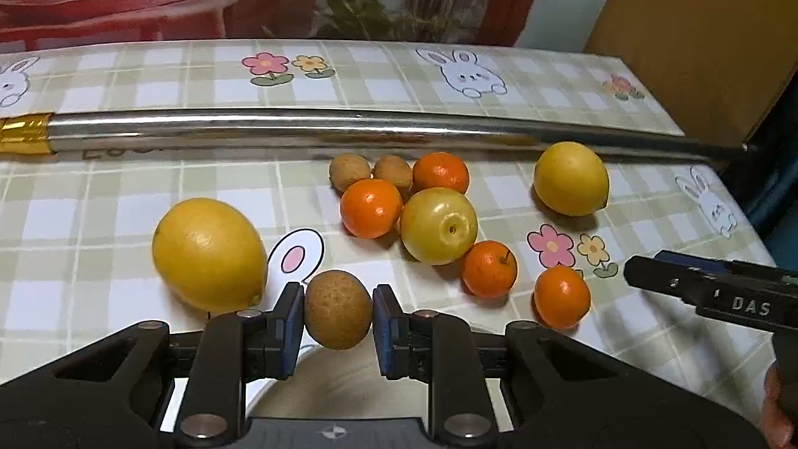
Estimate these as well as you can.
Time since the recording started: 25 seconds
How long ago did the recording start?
The recording started 25 seconds ago.
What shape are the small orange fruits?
Roughly round
Do you know how wide the yellow-green apple at (439, 226) is? Measure in m. No need to be exact.
0.04
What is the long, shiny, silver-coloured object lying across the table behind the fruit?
It is a metal pole.
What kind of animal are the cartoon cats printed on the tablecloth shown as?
The cartoon animals on the tablecloth are white rabbits, not cats.
